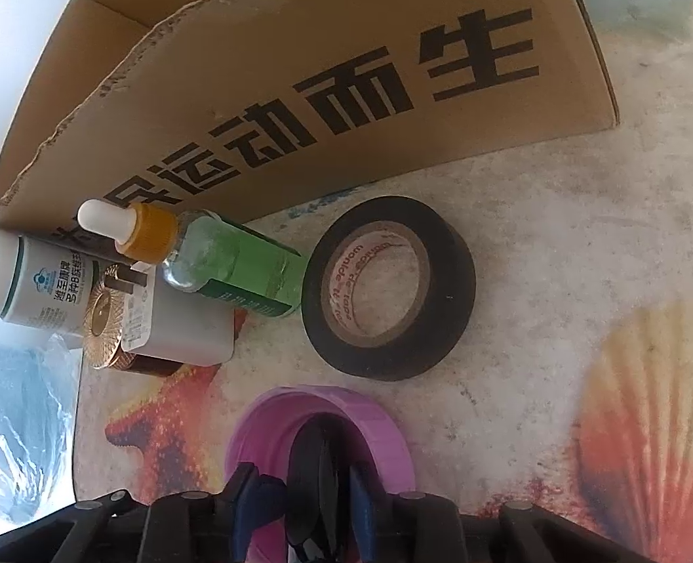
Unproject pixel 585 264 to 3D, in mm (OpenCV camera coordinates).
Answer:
(74, -8, 140)

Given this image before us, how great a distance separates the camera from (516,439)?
0.451ft

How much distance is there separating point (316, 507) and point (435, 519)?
0.05 m

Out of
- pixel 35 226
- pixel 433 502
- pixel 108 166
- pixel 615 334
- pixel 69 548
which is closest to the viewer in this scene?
pixel 69 548

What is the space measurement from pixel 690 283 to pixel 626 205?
0.03m

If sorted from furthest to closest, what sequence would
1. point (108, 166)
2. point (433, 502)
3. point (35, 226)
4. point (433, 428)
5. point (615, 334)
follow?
point (35, 226) → point (108, 166) → point (433, 428) → point (615, 334) → point (433, 502)

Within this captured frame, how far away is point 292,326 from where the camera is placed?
8.14 inches

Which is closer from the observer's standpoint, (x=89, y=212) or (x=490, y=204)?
(x=89, y=212)

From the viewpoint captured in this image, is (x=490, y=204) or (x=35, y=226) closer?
(x=490, y=204)

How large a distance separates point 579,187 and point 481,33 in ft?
0.21

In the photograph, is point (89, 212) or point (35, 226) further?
point (35, 226)

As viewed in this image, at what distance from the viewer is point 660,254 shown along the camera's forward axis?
125 mm

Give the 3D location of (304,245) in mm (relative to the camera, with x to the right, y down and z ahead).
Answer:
(-18, -16, 215)

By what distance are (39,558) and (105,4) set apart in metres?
0.39

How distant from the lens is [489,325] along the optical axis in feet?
0.51

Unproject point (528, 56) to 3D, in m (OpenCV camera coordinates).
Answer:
(0.049, -0.061, 0.115)

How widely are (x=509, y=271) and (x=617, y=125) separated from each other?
66 mm

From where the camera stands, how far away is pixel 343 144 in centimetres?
17.0

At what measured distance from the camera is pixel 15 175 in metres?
0.25

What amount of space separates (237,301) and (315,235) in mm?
47

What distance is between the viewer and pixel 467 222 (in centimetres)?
16.9

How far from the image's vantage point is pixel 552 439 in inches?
5.14

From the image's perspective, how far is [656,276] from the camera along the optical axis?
12.5cm
